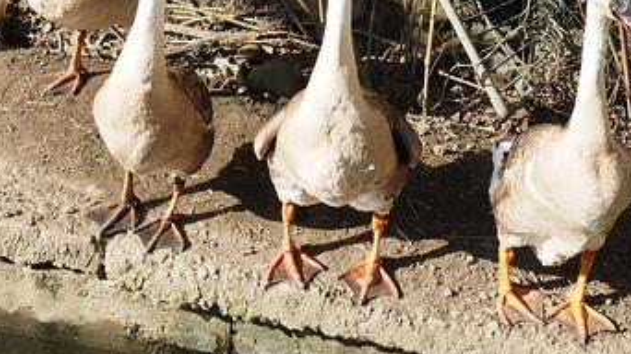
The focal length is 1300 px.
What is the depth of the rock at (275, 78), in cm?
579.7
